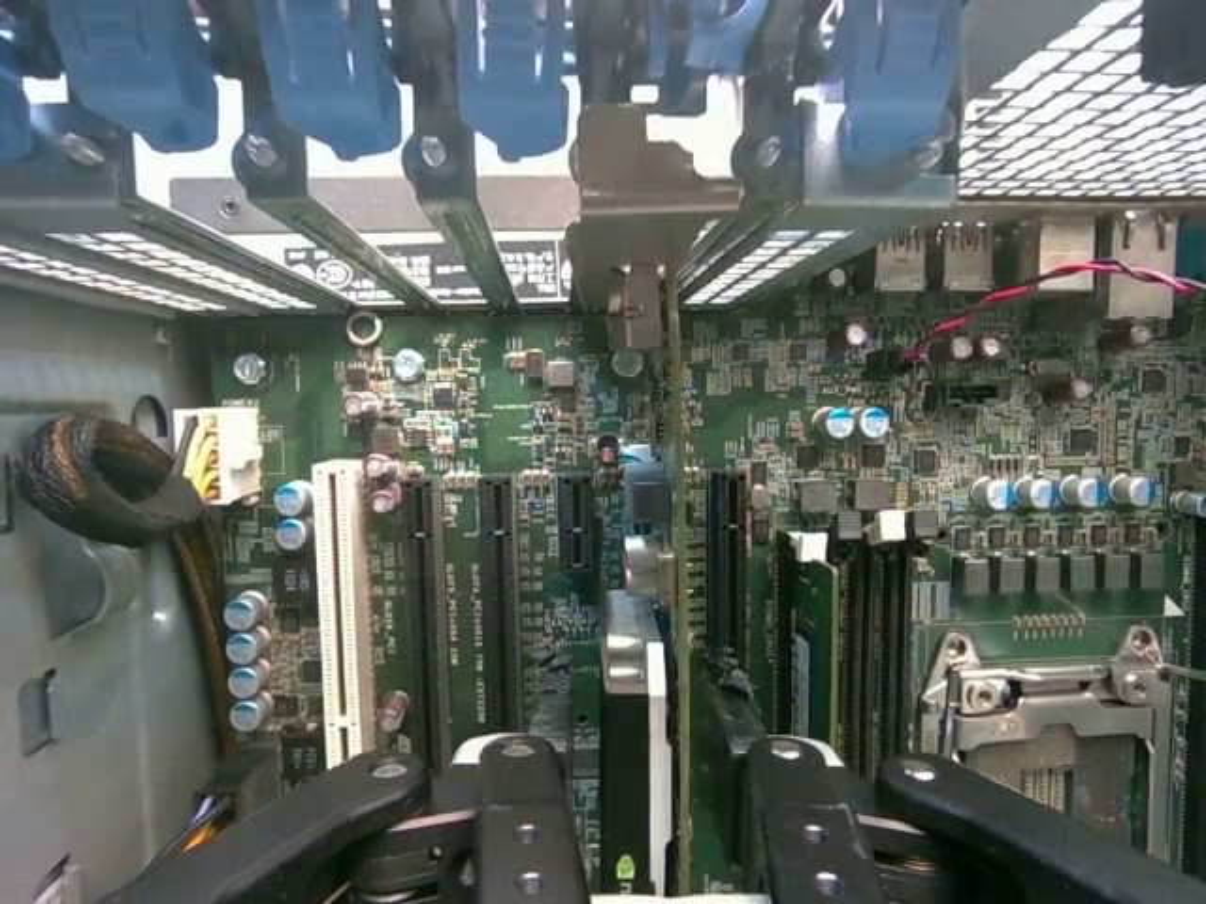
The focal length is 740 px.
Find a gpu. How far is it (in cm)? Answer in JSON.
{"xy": [637, 754], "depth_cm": 13.4}
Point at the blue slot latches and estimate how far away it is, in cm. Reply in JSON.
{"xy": [507, 78], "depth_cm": 7.8}
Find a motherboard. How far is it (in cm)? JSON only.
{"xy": [1056, 413], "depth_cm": 20.8}
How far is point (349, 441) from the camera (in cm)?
19.8
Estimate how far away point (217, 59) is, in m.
0.08
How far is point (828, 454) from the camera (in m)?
0.20
